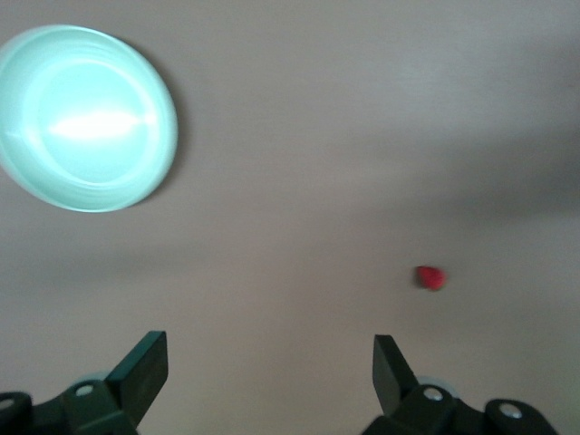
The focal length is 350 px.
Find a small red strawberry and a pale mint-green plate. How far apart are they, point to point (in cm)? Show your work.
Small red strawberry: pixel (431, 278), depth ≈ 47.5 cm
Pale mint-green plate: pixel (89, 121), depth ≈ 40.5 cm
Offset across the image ≈ 46.7 cm
Depth offset = 47.5 - 40.5 = 7.0 cm
Straight-line distance = √(offset across the image² + depth offset²) = √(46.7² + 7.0²) = 47.2 cm
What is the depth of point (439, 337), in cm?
51.9
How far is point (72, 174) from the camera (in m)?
0.416
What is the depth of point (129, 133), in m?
0.410
